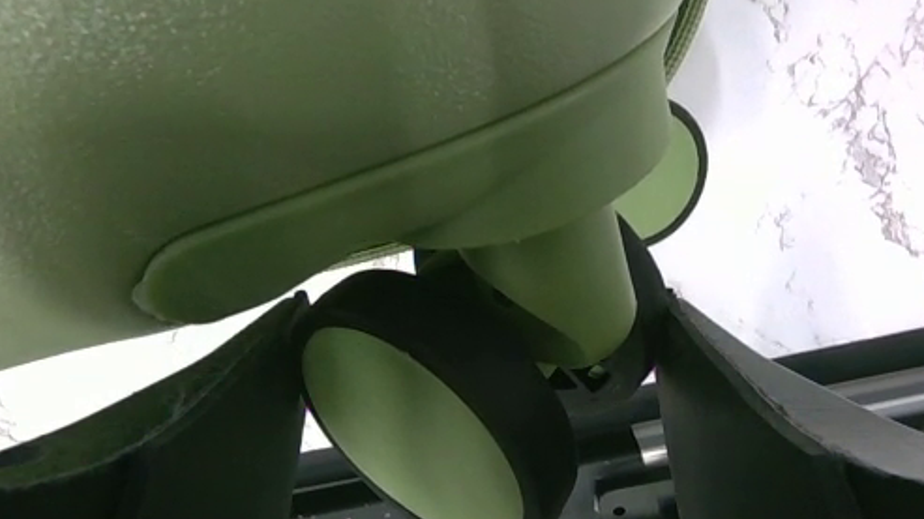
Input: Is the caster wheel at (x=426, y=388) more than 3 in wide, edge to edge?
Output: no
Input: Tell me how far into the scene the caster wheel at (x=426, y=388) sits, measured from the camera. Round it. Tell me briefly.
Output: The caster wheel at (x=426, y=388) lies at roughly 11 cm from the camera.
